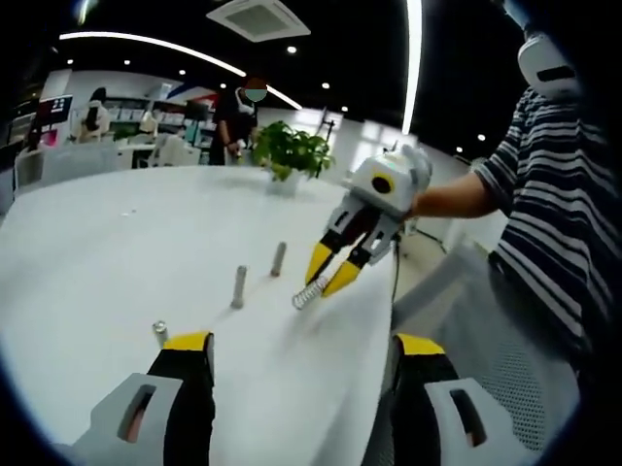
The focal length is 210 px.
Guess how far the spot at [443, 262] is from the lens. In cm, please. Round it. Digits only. 29
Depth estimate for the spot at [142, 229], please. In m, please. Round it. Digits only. 0.32
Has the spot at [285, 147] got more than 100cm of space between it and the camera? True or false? False
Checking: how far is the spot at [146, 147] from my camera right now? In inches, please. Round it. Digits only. 73
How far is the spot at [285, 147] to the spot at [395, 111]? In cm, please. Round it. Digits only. 420
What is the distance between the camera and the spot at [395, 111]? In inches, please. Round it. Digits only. 142
